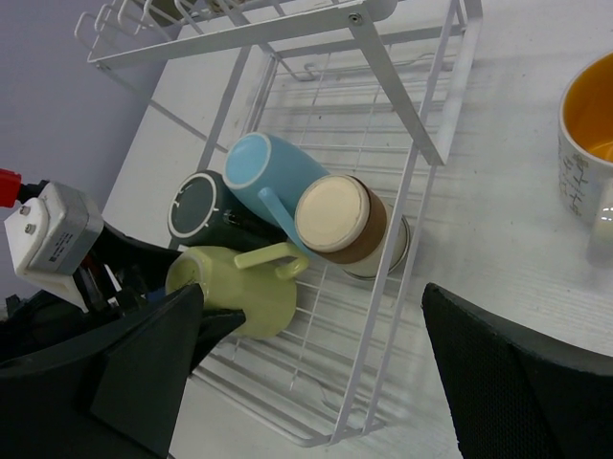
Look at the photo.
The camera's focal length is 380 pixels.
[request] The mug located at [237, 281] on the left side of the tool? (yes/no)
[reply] yes
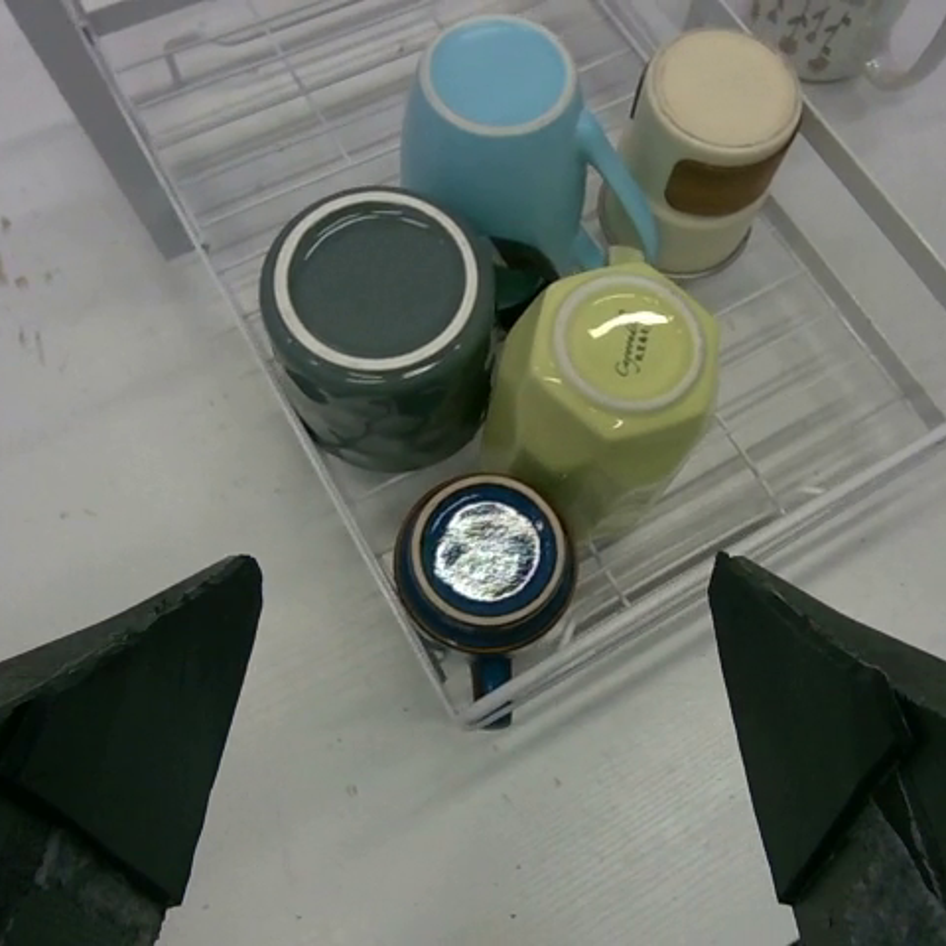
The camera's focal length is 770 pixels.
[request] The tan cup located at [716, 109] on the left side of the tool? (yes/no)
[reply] no
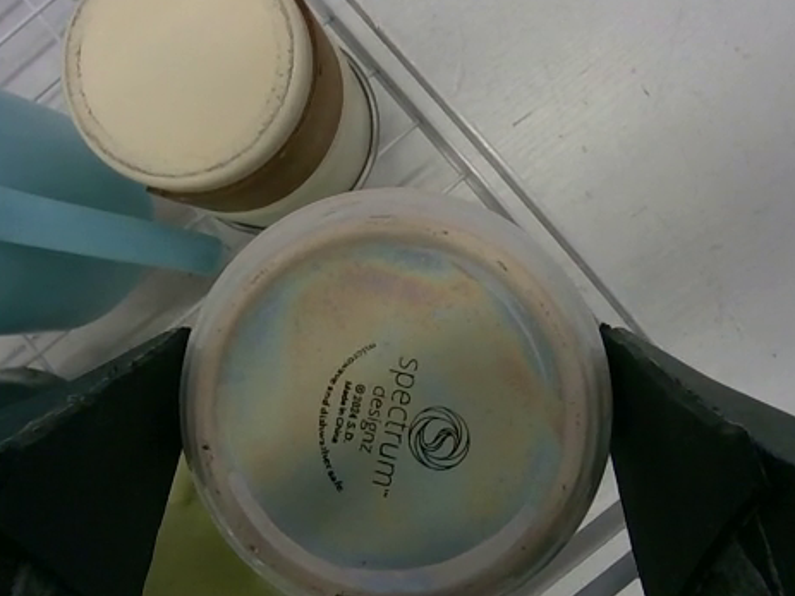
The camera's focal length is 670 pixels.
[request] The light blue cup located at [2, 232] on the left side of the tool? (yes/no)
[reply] yes
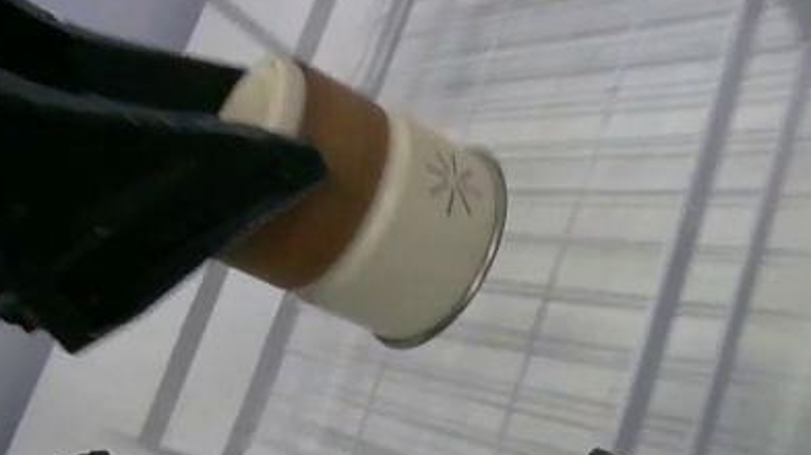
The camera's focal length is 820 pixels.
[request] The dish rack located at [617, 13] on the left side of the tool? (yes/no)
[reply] no
